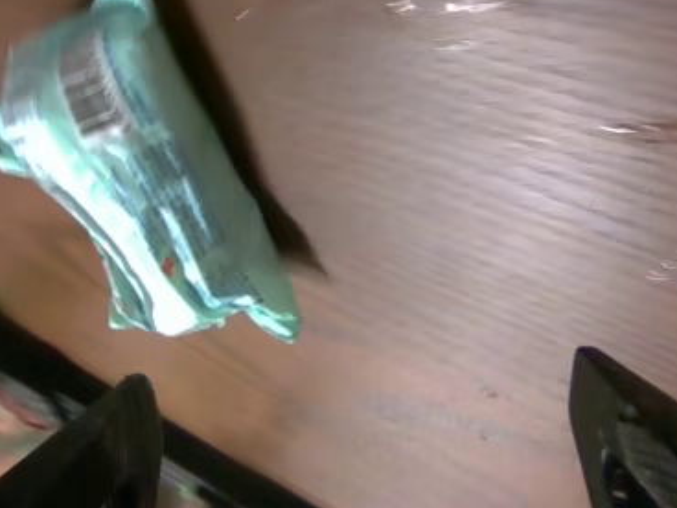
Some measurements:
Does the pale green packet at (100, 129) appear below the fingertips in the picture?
No.
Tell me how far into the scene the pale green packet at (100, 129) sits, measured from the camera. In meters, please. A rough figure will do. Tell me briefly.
About 0.16 m from the camera.
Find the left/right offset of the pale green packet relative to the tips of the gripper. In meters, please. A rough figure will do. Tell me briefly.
I'd say 0.07 m left.
